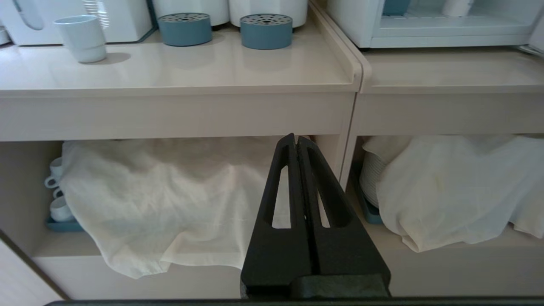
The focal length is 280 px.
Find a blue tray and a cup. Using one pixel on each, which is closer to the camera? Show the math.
Blue tray: pixel (57, 226), depth ≈ 81.5 cm
Cup: pixel (80, 29), depth ≈ 51.4 cm
Depths: 51.4 < 81.5
Answer: cup
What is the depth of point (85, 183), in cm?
76.3
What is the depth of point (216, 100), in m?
0.478
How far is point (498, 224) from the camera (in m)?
0.793
